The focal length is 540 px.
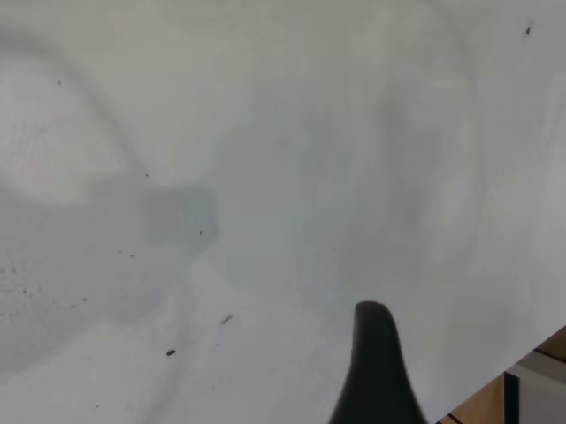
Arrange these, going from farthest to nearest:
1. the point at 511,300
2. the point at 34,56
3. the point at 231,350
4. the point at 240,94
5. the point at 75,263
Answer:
1. the point at 511,300
2. the point at 231,350
3. the point at 240,94
4. the point at 75,263
5. the point at 34,56

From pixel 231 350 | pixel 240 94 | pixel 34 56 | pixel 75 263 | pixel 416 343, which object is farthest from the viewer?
pixel 416 343

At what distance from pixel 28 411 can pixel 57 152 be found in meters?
0.095

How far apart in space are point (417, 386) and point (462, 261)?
84 mm

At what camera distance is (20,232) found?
0.606ft

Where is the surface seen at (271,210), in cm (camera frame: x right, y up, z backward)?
(-0.8, 0.4, -24.7)

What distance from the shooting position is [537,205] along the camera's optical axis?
38.8cm

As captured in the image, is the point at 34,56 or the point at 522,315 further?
the point at 522,315

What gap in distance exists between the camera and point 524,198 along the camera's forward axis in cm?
37.6

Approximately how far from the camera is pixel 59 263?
19.5 centimetres

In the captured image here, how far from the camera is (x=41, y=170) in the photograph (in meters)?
0.185

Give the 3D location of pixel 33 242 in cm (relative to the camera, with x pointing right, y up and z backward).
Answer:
(-8.8, -0.8, -18.8)

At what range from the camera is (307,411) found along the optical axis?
0.288 meters

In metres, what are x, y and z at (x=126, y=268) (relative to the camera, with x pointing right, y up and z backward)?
(-0.063, -0.019, -0.210)

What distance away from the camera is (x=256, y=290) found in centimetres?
25.1

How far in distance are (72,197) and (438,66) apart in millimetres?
202

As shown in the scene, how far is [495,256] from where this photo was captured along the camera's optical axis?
37.0 cm

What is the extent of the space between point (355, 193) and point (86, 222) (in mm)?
135

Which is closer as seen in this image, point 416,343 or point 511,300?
point 416,343

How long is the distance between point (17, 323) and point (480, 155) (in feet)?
0.879

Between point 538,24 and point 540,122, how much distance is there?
6.3cm

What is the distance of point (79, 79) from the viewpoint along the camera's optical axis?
186mm

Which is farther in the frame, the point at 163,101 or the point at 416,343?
the point at 416,343
